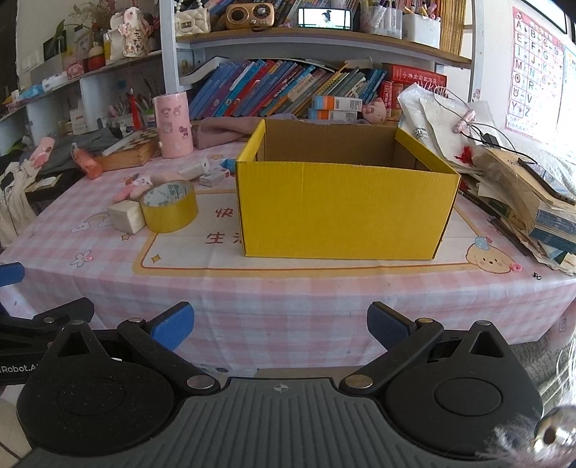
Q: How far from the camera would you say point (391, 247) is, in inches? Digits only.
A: 11.3
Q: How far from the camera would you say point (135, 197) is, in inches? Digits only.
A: 14.6
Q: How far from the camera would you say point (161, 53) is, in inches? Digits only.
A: 25.4
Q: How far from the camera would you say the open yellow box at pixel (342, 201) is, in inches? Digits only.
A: 10.0
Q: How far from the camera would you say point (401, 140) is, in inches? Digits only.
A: 14.8
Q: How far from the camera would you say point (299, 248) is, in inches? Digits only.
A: 11.6
